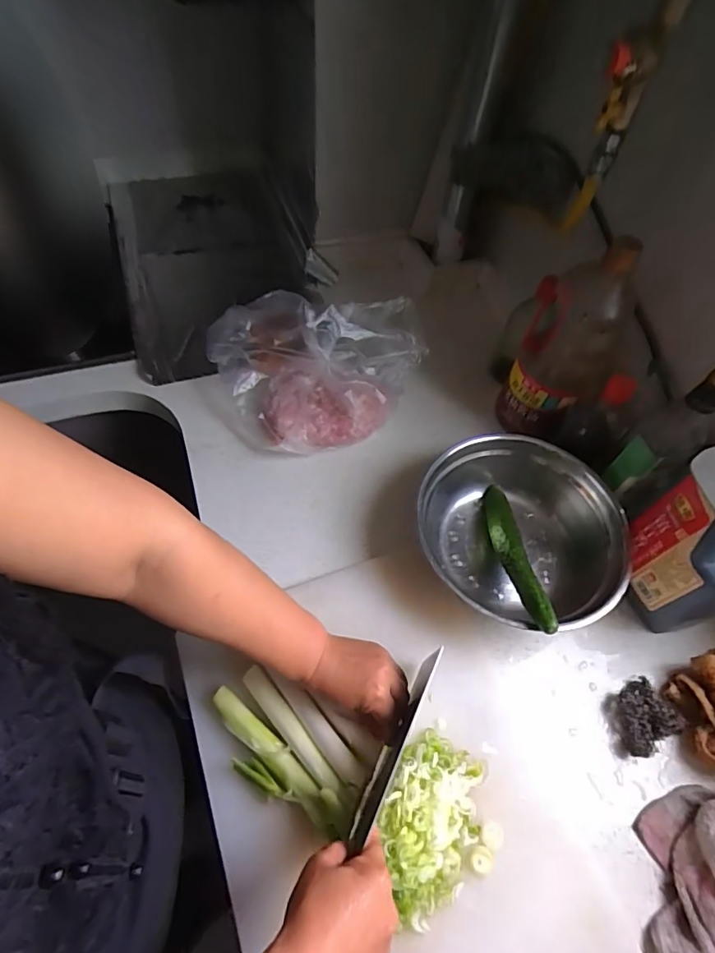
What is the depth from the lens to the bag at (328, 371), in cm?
74.1
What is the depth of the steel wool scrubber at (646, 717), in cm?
54.9
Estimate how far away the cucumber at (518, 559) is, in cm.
60.5
